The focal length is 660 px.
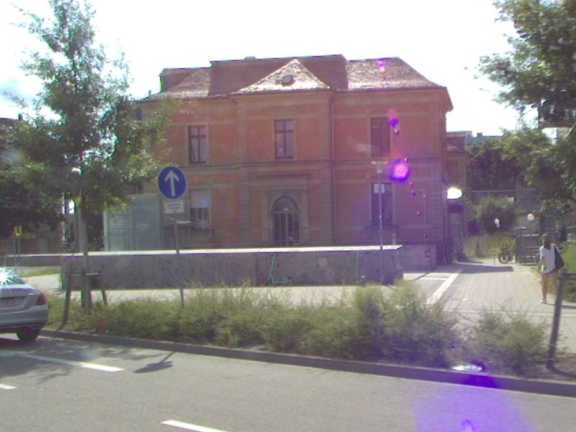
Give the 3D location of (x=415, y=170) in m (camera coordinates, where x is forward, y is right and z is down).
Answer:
(41.97, 8.10, -2.82)

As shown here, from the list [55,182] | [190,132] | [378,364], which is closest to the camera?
[378,364]

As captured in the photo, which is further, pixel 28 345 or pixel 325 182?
pixel 325 182

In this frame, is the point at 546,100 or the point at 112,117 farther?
the point at 112,117

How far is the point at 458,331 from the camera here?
966 cm

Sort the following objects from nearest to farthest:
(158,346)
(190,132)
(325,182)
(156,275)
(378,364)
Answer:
(378,364) < (158,346) < (156,275) < (325,182) < (190,132)

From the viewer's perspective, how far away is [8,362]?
35.9 ft

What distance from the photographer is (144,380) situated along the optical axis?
8.73m

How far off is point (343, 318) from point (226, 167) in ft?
120

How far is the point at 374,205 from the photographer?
157 feet

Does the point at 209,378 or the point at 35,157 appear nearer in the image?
the point at 209,378

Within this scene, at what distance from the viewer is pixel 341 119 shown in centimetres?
4360

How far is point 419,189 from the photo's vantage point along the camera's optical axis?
41.8 m

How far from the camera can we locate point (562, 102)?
743cm

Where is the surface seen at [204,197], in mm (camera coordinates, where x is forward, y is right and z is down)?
(46516, -5323, -1118)

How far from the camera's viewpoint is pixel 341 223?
43.4m

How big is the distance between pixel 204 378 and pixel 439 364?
298 cm

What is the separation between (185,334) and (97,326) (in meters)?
3.27

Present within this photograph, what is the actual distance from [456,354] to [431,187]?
1345 inches

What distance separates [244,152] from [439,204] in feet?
42.9

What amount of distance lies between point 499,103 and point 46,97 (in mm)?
11294

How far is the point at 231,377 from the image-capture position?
8.70 m

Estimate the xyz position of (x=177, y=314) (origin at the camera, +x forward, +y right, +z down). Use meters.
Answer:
(12.23, -1.88, 1.68)
